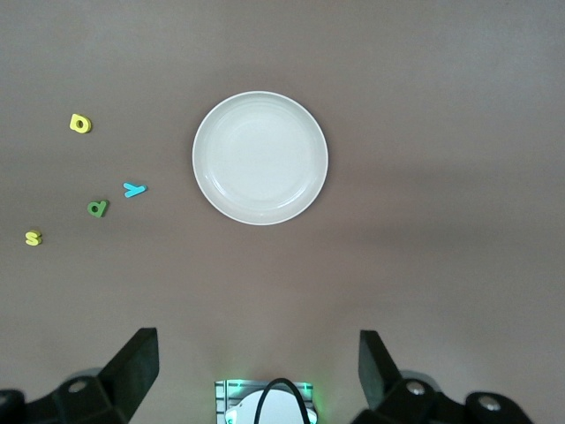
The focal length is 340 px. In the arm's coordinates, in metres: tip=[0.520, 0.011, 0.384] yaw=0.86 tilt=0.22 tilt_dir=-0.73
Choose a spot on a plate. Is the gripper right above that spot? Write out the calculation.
Plate: at (259, 150)
Going straight down, the gripper lands at: (275, 171)
Error right in the picture ≈ -0.023 m
Error up in the picture ≈ 0.033 m
Picture right, in the arm's axes = (cos(yaw), sin(yaw)) = (cos(0.86), sin(0.86)) = (0.652, 0.758)
Picture up, in the arm's axes = (-sin(yaw), cos(yaw)) = (-0.758, 0.652)
Move = error right * picture right + error up * picture up = -0.023 * (0.652, 0.758) + 0.033 * (-0.758, 0.652) = (-0.040, 0.004) m
Target = tip + move = (0.520, 0.011) + (-0.040, 0.004) = (0.480, 0.015) m
Length of the move = sqrt((-0.040)^2 + 0.004^2) = 0.040 m
Lined up (within 0.02 m)? 0.040 >= 0.02, so no
